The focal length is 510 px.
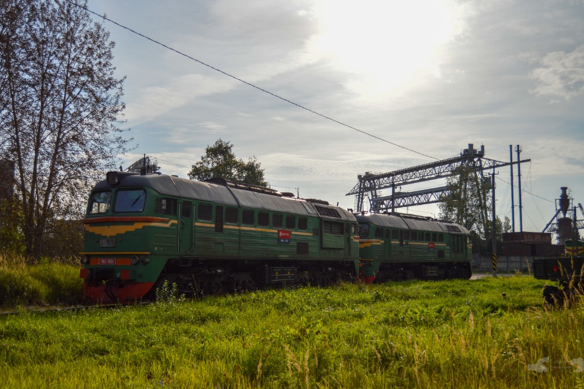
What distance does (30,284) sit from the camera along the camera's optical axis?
1419 cm

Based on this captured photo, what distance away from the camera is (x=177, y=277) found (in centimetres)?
1481

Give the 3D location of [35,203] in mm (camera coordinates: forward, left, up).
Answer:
(19480, 9755, -342)

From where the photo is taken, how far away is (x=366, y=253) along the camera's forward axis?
2532 cm

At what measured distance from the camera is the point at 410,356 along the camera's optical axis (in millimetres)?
6269

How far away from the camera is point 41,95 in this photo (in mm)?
19516

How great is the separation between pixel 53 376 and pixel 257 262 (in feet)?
38.9

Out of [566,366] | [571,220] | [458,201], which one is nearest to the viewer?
[566,366]

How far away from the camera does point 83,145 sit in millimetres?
20129

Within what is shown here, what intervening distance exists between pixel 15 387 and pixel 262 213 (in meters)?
12.6

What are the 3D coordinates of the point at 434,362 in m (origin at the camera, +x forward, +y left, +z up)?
(6.00, -1.67, -1.96)

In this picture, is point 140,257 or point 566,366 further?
point 140,257

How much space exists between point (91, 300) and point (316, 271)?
973 cm

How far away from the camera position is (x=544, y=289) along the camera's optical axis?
41.3 feet

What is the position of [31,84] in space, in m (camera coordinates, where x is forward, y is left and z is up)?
(19.33, 9.85, 4.15)

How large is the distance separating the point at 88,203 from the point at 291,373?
11.1 meters

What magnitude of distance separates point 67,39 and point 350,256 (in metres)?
14.8

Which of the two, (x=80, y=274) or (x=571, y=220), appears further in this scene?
(x=571, y=220)

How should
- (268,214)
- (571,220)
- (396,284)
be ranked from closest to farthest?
1. (268,214)
2. (396,284)
3. (571,220)

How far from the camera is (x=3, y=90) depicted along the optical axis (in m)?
18.8

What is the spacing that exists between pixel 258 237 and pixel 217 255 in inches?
86.8

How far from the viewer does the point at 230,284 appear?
55.9ft

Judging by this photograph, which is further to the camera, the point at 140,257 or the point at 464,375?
the point at 140,257
